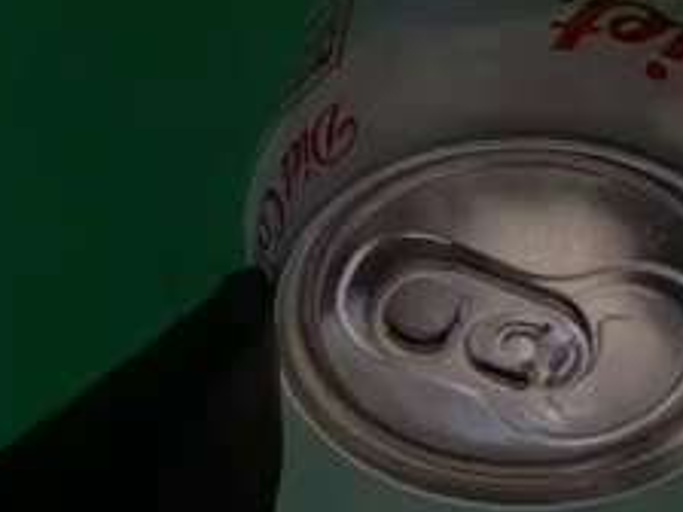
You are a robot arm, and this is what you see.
Between the point at x=400, y=129 and the point at x=105, y=19, how much farther out is the latter? -> 6in
What depth would a depth sensor at the camera report for the point at x=394, y=71? -> 4in
Next, the distance between the point at x=672, y=272 and the point at x=105, y=19. -> 7in
depth from camera for the point at x=83, y=74 -> 10in
What distance is the point at x=608, y=342 from the camera at? -> 4in
what is distance of the point at x=315, y=108 to the camera -> 4in
I want to know how far the point at x=672, y=272 is from the camera. -> 4in
